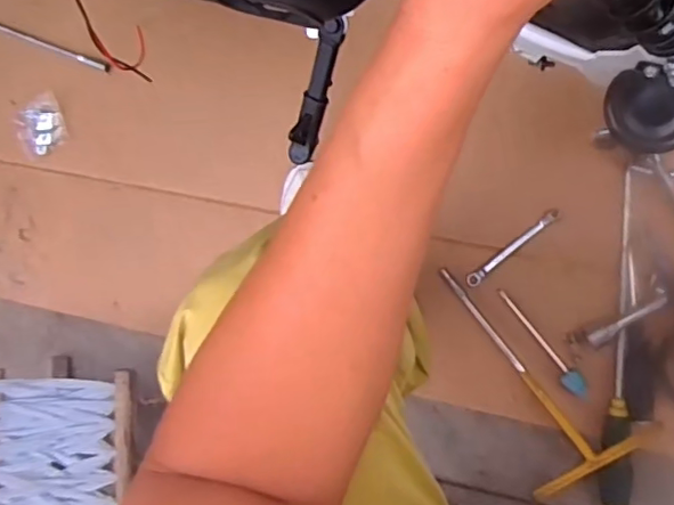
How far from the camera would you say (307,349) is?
25.5 cm

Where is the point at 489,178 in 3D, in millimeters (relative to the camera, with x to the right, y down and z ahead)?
(190, -92, 775)

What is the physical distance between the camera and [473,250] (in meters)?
0.784

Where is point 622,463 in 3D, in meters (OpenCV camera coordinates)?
(0.327, 0.239, 0.730)

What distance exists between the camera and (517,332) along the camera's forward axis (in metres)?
0.771

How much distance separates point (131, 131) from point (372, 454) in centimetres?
66.5

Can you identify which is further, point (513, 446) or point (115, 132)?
point (115, 132)

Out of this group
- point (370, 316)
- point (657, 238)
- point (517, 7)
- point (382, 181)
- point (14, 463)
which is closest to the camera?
point (517, 7)

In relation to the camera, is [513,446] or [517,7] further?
[513,446]

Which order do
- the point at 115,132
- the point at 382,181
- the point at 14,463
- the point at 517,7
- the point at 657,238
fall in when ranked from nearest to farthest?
the point at 517,7, the point at 382,181, the point at 657,238, the point at 14,463, the point at 115,132

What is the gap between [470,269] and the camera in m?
0.785

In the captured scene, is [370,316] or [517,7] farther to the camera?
[370,316]

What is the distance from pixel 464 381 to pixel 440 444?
9.0 cm

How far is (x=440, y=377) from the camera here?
0.797 metres

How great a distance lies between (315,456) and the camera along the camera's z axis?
0.271 m

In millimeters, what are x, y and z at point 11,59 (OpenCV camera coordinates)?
(-483, -291, 974)

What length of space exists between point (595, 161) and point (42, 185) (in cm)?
76.3

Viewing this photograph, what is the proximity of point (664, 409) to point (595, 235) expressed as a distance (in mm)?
214

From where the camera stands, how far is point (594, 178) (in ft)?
2.444

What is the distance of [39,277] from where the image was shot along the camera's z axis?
966mm

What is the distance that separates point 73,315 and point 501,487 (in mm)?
626

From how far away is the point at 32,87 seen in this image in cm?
97.0

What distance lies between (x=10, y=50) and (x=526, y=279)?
0.814m
